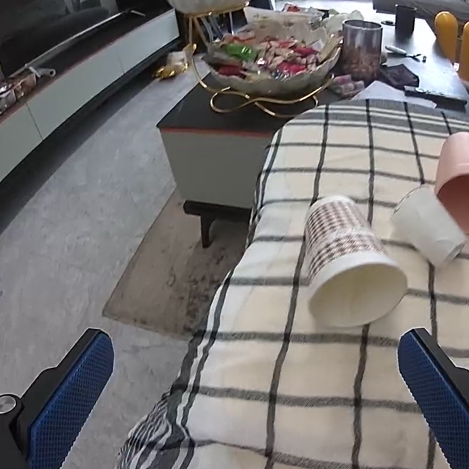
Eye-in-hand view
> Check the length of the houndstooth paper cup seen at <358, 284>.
Roughly 10 cm
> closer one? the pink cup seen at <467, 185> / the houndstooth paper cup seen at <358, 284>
The houndstooth paper cup
